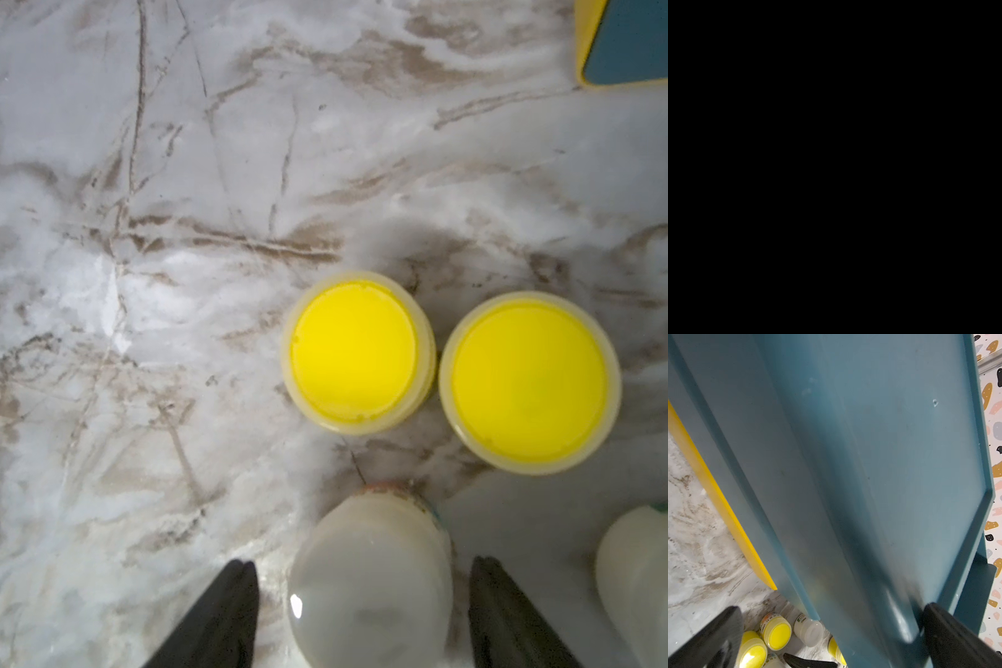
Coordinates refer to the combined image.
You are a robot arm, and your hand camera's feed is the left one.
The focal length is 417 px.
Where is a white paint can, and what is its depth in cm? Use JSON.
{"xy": [374, 596], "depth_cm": 8.3}
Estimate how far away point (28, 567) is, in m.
0.142
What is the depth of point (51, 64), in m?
0.163
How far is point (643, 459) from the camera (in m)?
0.105
